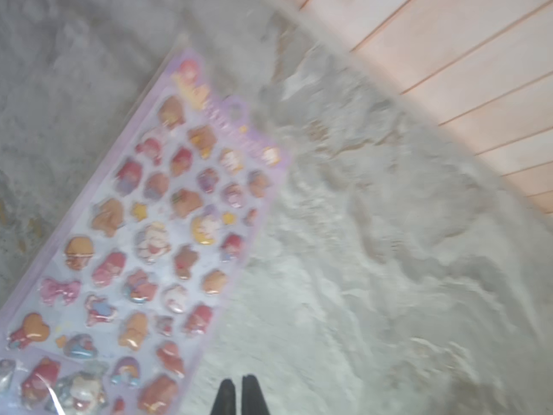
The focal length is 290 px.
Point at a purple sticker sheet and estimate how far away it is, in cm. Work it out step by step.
Location: (80, 366)
Edges: (58, 226), (212, 331)
Span in pixels = √((212 - 58)² + (331 - 226)²) = 186 px
True span ≈ 9.6 cm
Distance from the camera = focal length × true span / span in pixels = 290 × 9.6 / 186 = 15.0 cm
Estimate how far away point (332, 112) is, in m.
0.227
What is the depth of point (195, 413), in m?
0.158
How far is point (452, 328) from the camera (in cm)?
27.0
